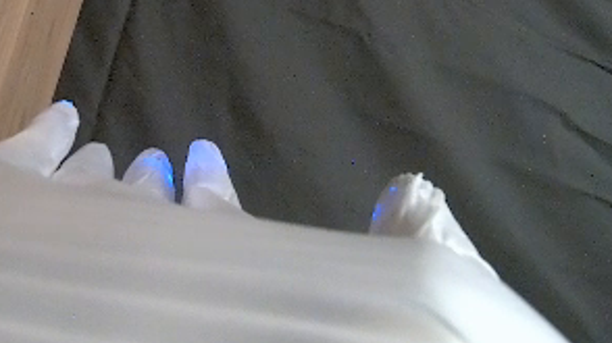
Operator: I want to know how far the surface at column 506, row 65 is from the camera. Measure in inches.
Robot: Roughly 25.8 in.
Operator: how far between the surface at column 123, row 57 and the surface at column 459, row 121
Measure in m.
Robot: About 0.414 m, straight-line.
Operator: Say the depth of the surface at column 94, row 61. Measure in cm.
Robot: Roughly 46.1 cm.
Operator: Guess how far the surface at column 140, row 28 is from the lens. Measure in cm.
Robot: 47.8 cm.
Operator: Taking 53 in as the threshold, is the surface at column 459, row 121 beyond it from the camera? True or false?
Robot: False.
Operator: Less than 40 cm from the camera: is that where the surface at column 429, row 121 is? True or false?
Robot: False.
